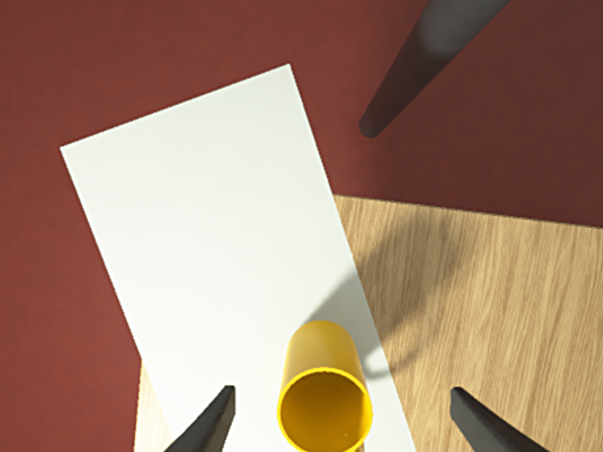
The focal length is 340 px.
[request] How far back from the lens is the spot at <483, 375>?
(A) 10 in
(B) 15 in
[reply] B
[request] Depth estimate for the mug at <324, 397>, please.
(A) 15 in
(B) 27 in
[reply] A
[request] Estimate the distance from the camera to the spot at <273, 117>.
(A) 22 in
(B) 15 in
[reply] B
